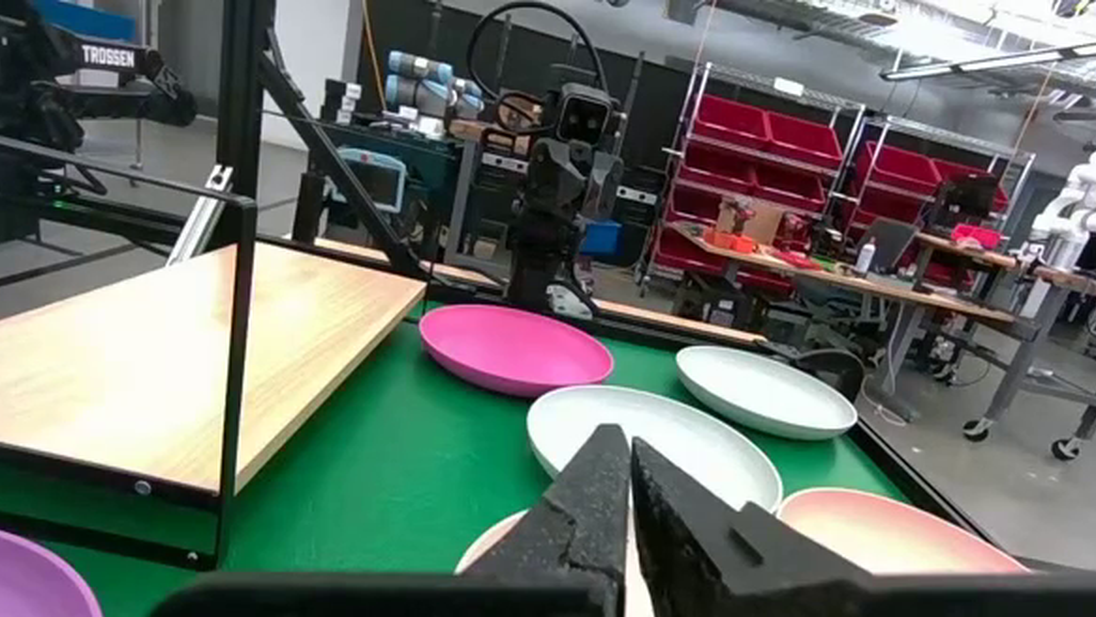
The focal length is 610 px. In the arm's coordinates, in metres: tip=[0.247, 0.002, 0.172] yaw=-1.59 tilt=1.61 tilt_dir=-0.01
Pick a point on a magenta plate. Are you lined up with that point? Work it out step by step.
Magenta plate: pixel (27, 612)
Spot straight below the gripper: below the image
Error right in the image: about -0.180 m
Error up in the image: about 0.084 m
Image right, in the arm's axes = (cos(yaw), sin(yaw)) = (cos(-1.59), sin(-1.59)) = (-0.019, -1.000)
Image up, in the arm's axes = (-sin(yaw), cos(yaw)) = (1.000, -0.019)
Move = error right * image right + error up * image up = -0.180 * (-0.019, -1.000) + 0.084 * (1.000, -0.019) = (0.087, 0.178) m
Target = tip + move = (0.247, 0.002) + (0.087, 0.178) = (0.334, 0.180) m
Distance to move = sqrt(0.087^2 + 0.178^2) = 0.198 m
Lined up (within 0.02 m)? 0.198 >= 0.02, so no
